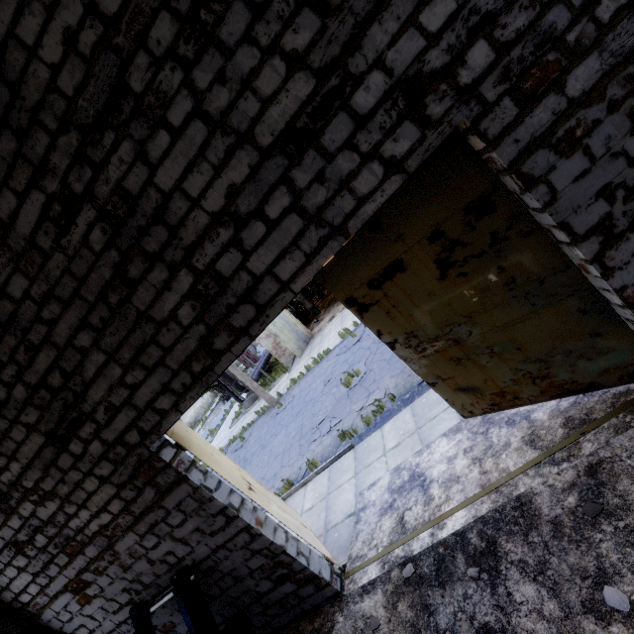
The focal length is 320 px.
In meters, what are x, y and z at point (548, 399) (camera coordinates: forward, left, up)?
(4.73, -3.45, -1.23)

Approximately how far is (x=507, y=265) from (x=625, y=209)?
109cm

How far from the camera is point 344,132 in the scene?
302 cm

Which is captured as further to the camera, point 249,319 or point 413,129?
point 249,319

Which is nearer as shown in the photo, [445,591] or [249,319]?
[249,319]

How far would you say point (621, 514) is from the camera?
10.6 ft

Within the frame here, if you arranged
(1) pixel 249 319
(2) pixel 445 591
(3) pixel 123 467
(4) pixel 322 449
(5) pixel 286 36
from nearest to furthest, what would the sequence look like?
(5) pixel 286 36 < (1) pixel 249 319 < (2) pixel 445 591 < (3) pixel 123 467 < (4) pixel 322 449

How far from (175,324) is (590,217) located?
14.9ft

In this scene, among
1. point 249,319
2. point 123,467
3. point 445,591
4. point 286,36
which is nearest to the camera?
point 286,36

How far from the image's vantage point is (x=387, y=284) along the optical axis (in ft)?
15.4

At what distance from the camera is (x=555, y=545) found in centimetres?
346

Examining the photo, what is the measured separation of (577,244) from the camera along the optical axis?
313cm

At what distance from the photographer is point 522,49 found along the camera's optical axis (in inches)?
106

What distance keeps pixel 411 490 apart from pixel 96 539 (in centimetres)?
547

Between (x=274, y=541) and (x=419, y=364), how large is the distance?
11.9 feet

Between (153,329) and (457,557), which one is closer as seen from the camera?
(153,329)

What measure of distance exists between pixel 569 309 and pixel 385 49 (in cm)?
346

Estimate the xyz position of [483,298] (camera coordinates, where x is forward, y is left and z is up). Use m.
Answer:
(4.17, -2.20, 0.24)

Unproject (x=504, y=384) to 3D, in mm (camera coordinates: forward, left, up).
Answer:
(4906, -2905, -1050)

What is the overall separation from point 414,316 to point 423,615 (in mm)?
3884

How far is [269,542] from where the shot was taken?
4902 mm

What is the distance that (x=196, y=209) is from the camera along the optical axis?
3.39m

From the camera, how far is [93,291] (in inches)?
150
